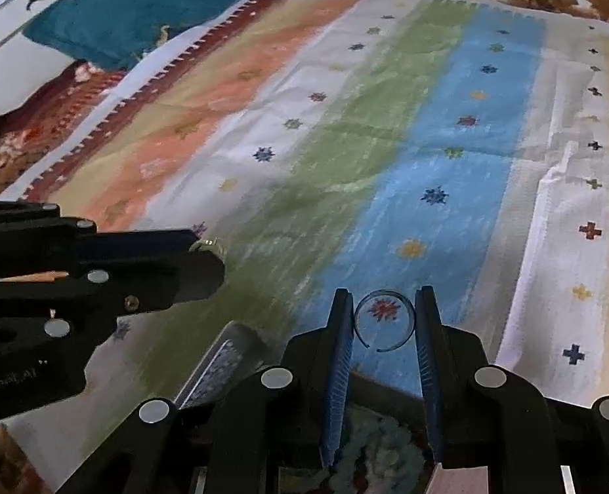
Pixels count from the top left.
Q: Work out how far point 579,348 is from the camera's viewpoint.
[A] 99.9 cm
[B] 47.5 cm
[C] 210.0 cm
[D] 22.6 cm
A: D
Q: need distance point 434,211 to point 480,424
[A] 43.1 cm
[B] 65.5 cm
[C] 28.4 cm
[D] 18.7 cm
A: C
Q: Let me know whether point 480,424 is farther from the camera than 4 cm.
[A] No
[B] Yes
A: B
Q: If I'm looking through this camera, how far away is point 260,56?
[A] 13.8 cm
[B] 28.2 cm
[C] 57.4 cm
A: C
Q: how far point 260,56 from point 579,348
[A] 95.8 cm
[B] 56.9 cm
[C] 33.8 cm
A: B
